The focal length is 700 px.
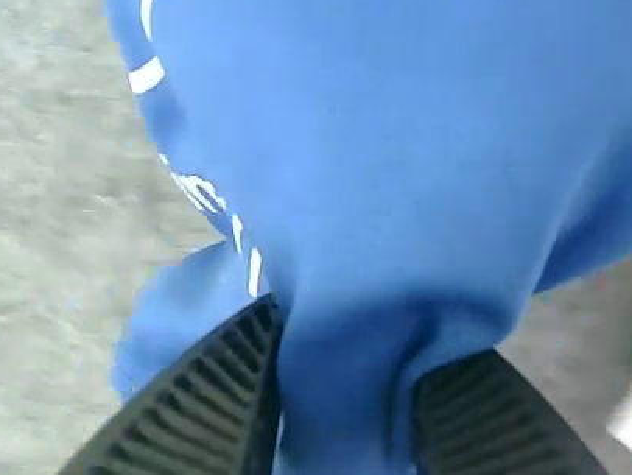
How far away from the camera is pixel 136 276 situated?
289mm

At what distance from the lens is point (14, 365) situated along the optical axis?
29.6 centimetres

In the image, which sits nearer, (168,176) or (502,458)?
(502,458)

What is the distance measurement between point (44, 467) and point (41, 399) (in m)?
0.03

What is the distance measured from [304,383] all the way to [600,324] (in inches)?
7.93

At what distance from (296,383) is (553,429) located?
0.04 metres

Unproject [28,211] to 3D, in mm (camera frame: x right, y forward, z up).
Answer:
(-110, 288, 11)

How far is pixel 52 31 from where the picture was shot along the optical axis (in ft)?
0.91

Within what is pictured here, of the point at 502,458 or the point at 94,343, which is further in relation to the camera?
the point at 94,343

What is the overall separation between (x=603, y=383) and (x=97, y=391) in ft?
0.67

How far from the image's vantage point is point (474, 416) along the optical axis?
0.321 feet

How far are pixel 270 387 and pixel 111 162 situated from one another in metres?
0.19

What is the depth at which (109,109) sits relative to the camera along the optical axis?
0.920 ft

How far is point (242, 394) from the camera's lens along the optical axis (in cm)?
10.2

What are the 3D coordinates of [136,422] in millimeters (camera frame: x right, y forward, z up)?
(-23, 97, -24)

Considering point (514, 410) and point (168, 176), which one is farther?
point (168, 176)

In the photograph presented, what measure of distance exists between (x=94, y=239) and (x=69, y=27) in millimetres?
82

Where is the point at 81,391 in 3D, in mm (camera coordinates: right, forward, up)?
(-92, 296, -60)

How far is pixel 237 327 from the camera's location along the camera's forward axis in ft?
0.39

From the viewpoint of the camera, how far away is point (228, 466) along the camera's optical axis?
9.1 centimetres

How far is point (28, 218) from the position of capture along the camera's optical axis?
0.945 feet
